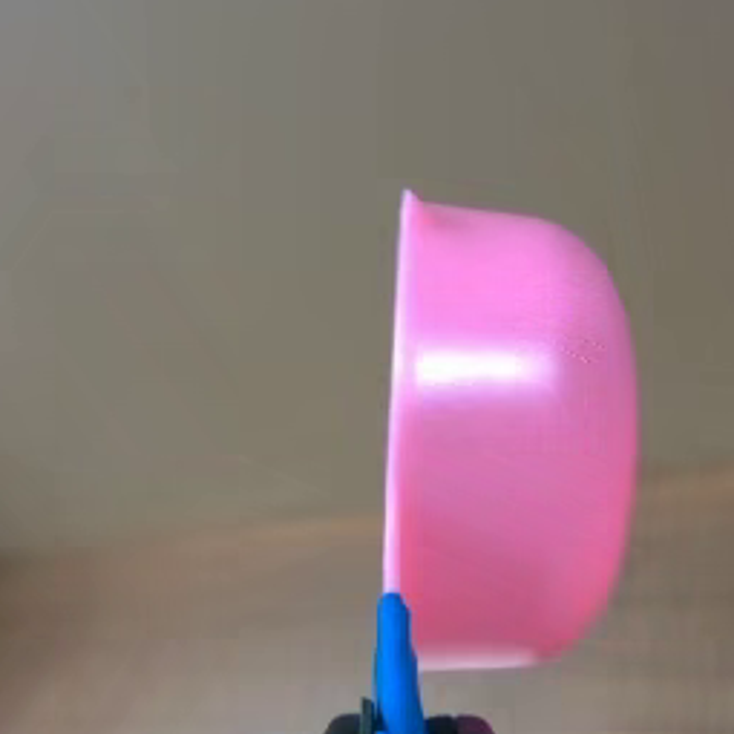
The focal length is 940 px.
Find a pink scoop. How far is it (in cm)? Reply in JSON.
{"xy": [510, 464], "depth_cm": 11.6}
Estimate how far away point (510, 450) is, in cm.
11.6
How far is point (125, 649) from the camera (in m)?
0.694
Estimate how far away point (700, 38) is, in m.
0.369
